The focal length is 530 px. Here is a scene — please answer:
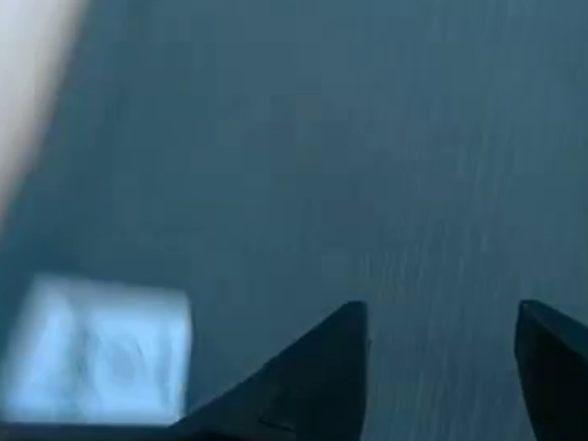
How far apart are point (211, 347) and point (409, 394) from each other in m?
0.052

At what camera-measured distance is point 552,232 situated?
0.447 feet

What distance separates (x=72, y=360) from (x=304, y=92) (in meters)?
0.090

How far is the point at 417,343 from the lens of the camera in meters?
0.135

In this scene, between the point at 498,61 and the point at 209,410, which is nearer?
the point at 209,410

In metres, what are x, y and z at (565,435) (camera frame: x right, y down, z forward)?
(0.041, 0.033, 0.074)

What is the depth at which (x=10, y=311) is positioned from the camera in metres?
0.143

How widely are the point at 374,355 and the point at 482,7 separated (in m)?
0.102

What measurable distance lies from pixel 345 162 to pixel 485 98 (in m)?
0.043

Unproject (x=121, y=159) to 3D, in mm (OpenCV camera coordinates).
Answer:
(-44, -16, 146)

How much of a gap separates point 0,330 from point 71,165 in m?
0.044

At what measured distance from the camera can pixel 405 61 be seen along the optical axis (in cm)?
14.5

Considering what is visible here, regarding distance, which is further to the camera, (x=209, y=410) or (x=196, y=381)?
(x=196, y=381)

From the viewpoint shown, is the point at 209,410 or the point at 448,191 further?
the point at 448,191

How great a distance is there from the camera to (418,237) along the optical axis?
138mm

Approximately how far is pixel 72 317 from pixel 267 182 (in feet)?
0.194

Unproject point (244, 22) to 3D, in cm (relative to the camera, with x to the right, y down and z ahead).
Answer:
(-1.3, -5.4, 14.9)

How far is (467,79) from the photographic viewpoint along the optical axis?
0.143 m

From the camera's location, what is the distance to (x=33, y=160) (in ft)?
0.484

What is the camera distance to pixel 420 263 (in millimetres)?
137

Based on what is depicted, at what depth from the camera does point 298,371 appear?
7.4cm
